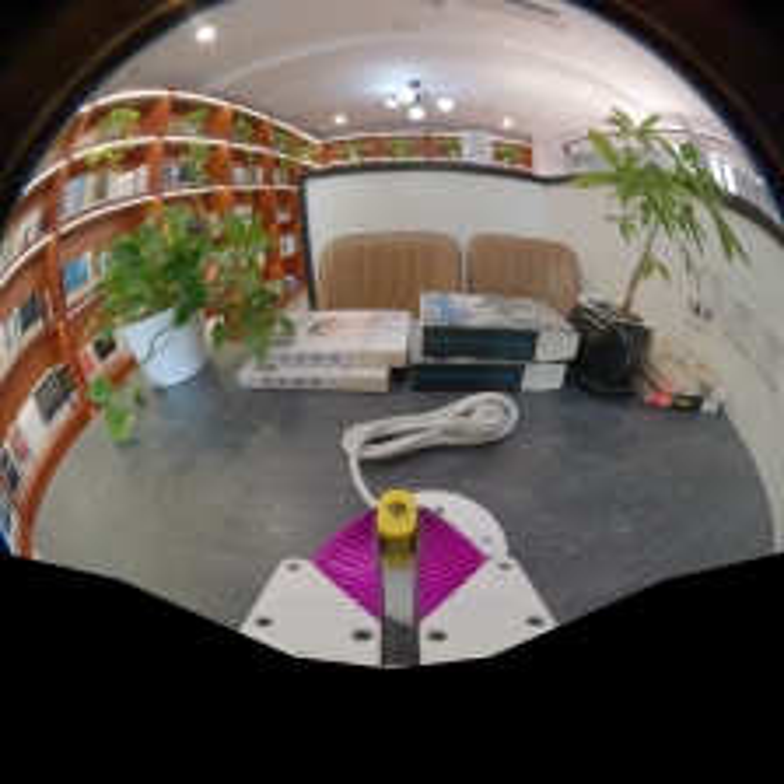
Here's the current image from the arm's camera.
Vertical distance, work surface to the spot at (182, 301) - 5.3 inches
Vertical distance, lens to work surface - 8.6 inches
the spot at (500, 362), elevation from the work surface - 1.6 inches
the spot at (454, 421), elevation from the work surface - 1.4 inches
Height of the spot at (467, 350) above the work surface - 2.1 inches
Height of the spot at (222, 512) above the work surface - 0.0 inches
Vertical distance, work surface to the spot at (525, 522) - 0.0 inches
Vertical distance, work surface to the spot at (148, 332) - 4.3 inches
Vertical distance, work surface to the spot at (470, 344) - 2.5 inches
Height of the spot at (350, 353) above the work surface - 1.8 inches
